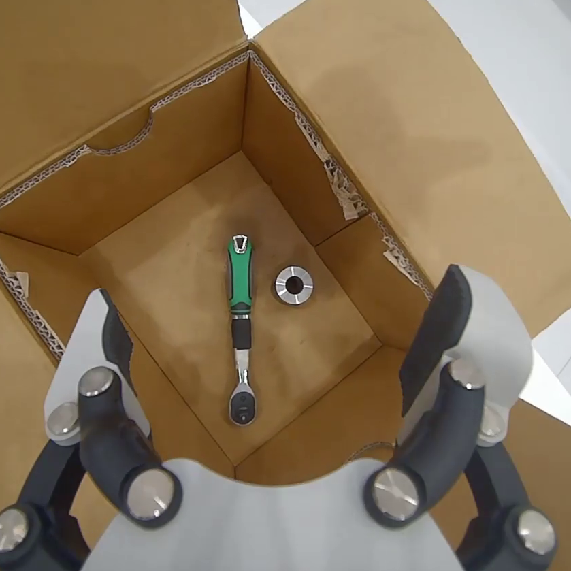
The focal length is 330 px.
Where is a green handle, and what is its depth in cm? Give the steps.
Position in the image: (238, 310)
Endpoints: (240, 234), (243, 426)
Apparent size = √((243 − 240)² + (426 − 234)²) = 192 px
True size ≈ 19.7 cm
Depth = focal length × true size ÷ apparent size = 330 × 19.7 ÷ 192 = 33.9 cm
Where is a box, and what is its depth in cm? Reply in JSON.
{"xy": [33, 30], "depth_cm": 16.4}
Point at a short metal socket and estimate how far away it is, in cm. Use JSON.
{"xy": [295, 284], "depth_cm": 34.4}
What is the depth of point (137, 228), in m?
0.362
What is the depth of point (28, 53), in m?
0.169
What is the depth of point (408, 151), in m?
0.235
